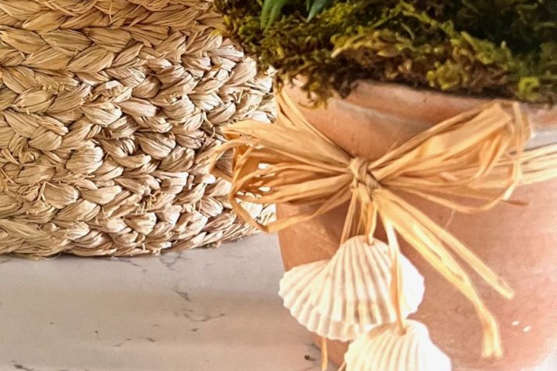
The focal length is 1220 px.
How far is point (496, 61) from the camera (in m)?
0.39
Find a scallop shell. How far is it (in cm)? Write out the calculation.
Position in the image: (351, 291)
Edge pixels: (285, 303), (422, 277)
Apparent size = √((422 − 285)² + (303 − 277)²) = 139 px
Actual size ≈ 4.6 cm
Depth = focal length × actual size ÷ apparent size = 1220 × 4.6 ÷ 139 = 40.4 cm
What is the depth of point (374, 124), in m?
0.41
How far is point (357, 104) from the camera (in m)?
0.41
